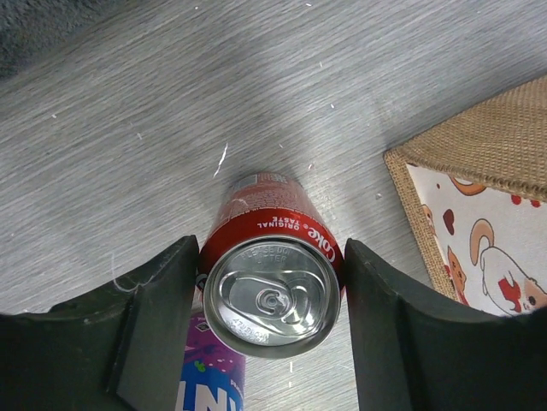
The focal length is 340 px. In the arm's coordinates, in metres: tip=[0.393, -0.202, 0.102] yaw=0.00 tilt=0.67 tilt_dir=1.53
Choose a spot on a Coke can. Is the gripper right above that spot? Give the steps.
Coke can: at (268, 278)
Going straight down, the gripper lands at: (268, 245)
Error right in the picture ≈ 0.000 m
Error up in the picture ≈ -0.003 m
Picture right, in the arm's axes = (cos(yaw), sin(yaw)) = (cos(0.00), sin(0.00)) = (1.000, 0.000)
Picture up, in the arm's axes = (-sin(yaw), cos(yaw)) = (0.000, 1.000)
Move = error right · picture right + error up · picture up = 0.000 · (1.000, 0.000) + (-0.003) · (0.000, 1.000) = (0.000, -0.003) m
Goal = tip + move = (0.393, -0.202) + (0.000, -0.003) = (0.393, -0.205) m
Distance to move = √(0.000² + (-0.003)²) = 0.003 m
Lined up (within 0.02 m)? 0.003 < 0.02, so yes
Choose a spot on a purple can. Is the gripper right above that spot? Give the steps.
Purple can: at (214, 368)
Going straight down, the gripper lands at: (268, 245)
Error right in the picture ≈ -0.030 m
Error up in the picture ≈ -0.088 m
Picture right, in the arm's axes = (cos(yaw), sin(yaw)) = (cos(0.00), sin(0.00)) = (1.000, 0.000)
Picture up, in the arm's axes = (-sin(yaw), cos(yaw)) = (0.000, 1.000)
Move = error right · picture right + error up · picture up = -0.030 · (1.000, 0.000) + (-0.088) · (0.000, 1.000) = (-0.030, -0.088) m
Goal = tip + move = (0.393, -0.202) + (-0.030, -0.088) = (0.363, -0.290) m
Distance to move = √((-0.030)² + (-0.088)²) = 0.093 m
Lined up (within 0.02 m)? 0.093 ≥ 0.02, so no
